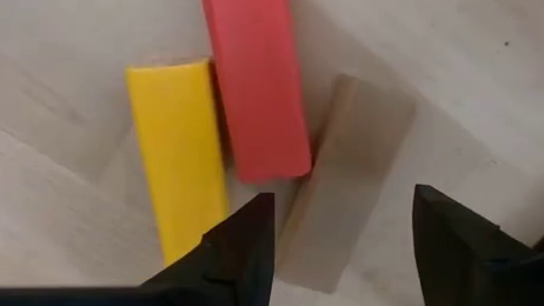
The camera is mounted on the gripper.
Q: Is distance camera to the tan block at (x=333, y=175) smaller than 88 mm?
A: no
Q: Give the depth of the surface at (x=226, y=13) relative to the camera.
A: 102 mm
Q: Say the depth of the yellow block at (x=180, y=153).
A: 114 mm
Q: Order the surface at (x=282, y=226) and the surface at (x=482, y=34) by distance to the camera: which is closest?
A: the surface at (x=482, y=34)
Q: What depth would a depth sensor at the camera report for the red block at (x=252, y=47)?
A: 105 mm
